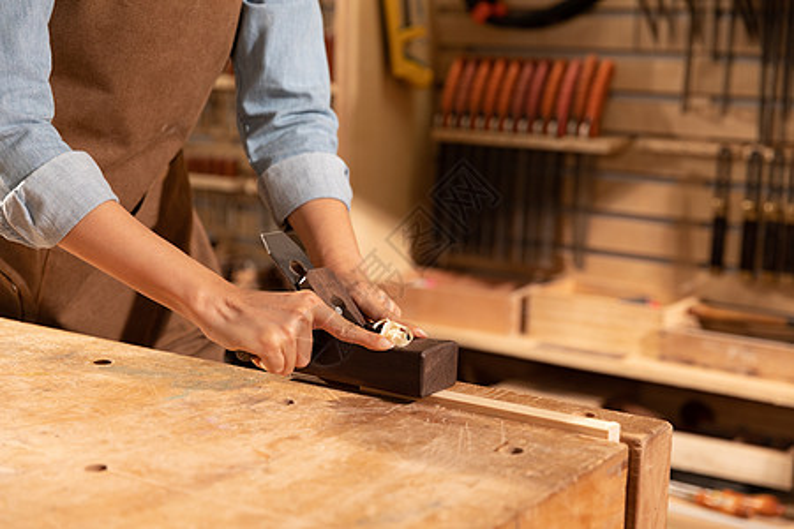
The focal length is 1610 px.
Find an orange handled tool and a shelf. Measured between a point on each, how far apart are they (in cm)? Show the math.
Orange handled tool: at (581, 94), depth ≈ 238.4 cm
Shelf: at (533, 141), depth ≈ 238.6 cm
Offset in the image plane ≈ 9.9 cm
Depth offset = 238.6 - 238.4 = 0.2 cm
Distance = √(offset in the image plane² + depth offset²) = √(9.9² + 0.2²) = 9.9 cm
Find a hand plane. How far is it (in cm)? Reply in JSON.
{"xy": [355, 358], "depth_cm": 133.1}
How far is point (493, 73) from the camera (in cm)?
244.8
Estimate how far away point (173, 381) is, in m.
1.330
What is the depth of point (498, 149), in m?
2.498
